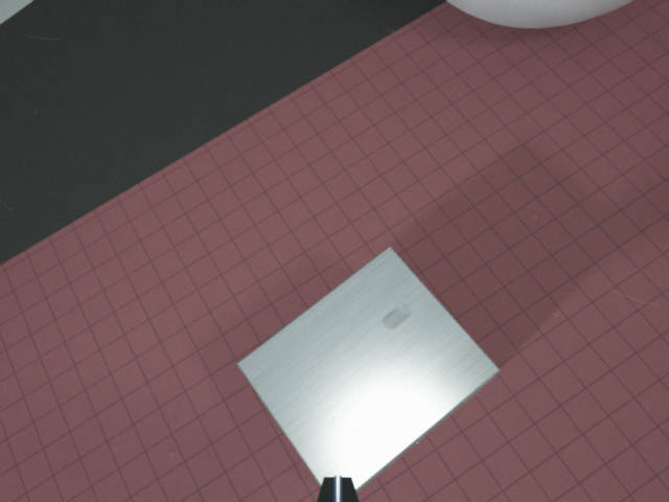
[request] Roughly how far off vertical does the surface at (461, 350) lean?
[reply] 90 deg
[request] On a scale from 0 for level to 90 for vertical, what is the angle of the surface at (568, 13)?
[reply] 67 deg
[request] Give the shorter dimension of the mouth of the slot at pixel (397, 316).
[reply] 0.5 cm
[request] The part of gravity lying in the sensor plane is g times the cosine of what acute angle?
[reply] 68 deg
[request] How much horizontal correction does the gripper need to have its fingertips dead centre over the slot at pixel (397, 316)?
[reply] 5.8 cm
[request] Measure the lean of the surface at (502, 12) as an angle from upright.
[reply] 24 deg
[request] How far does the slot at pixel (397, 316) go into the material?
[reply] 0.5 cm
